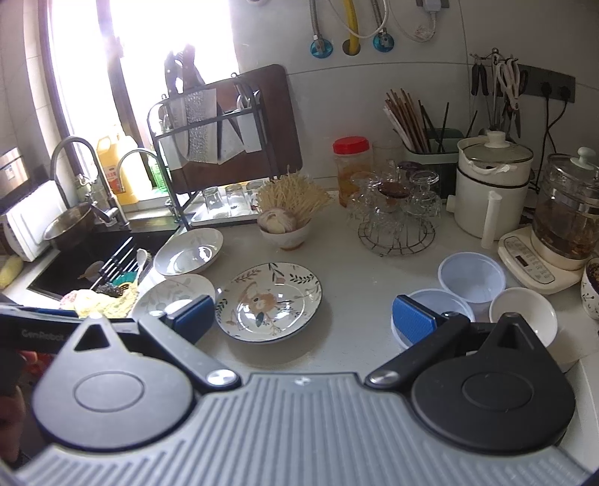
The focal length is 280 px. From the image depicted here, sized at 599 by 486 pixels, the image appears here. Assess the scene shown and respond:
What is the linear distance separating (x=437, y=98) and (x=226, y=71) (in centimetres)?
58.9

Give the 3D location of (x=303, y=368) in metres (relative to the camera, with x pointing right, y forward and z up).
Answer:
(0.000, 0.356, -0.198)

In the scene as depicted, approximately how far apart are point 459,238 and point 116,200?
108.6cm

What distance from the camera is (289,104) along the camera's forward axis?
0.659 m

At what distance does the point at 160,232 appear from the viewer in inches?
32.04

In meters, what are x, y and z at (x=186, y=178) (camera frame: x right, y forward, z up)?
(-0.347, 0.762, 0.148)

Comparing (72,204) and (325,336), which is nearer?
(325,336)

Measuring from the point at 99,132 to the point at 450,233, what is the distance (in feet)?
4.230

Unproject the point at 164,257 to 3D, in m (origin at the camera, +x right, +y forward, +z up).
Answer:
(-0.347, 0.625, -0.072)

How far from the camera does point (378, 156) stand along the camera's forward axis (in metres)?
0.667

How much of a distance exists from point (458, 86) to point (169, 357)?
2.588 ft

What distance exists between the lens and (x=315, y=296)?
45.1 centimetres

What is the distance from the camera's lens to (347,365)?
349 mm

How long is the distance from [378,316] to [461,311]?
0.132 meters

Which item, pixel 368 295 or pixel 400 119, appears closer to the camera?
pixel 368 295

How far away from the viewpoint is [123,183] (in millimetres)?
903

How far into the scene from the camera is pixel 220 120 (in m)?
0.594

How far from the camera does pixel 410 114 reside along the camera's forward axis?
0.579 meters

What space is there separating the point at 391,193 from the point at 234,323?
13.79 inches

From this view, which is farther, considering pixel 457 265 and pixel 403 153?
pixel 403 153

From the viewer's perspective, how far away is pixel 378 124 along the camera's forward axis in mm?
675

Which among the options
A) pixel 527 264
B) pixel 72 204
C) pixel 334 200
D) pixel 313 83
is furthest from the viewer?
pixel 72 204

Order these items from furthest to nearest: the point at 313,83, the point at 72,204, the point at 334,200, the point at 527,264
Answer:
the point at 72,204 > the point at 334,200 > the point at 313,83 > the point at 527,264
